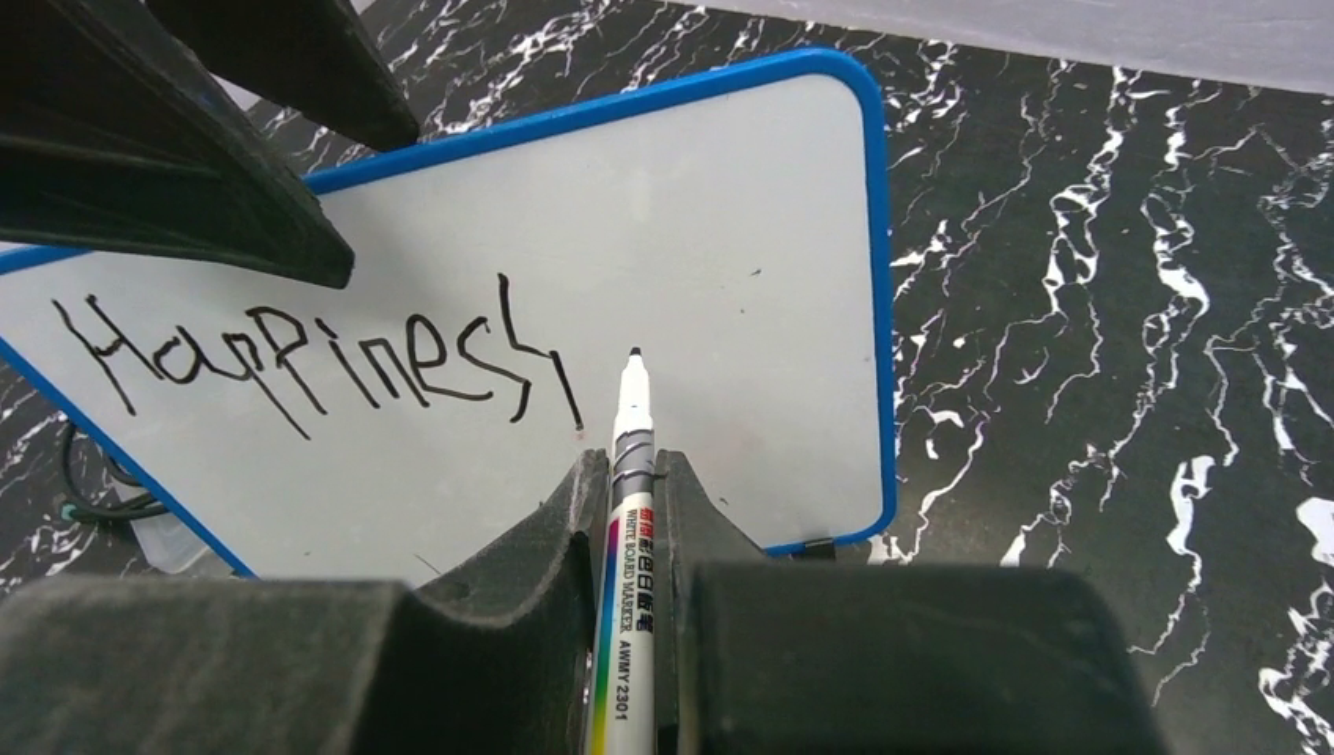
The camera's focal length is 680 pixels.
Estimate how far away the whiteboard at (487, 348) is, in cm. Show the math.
Actual size: about 30.0 cm
Opposite edges: (72, 415), (888, 285)
Apparent size = sqrt((888 - 72)^2 + (415 - 285)^2) = 826 px
Distance from the camera = focal length * actual size / apparent size = 680 * 30.0 / 826 = 24.7 cm
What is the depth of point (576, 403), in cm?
25.6
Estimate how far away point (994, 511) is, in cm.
32.0
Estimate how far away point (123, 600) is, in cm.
3.3
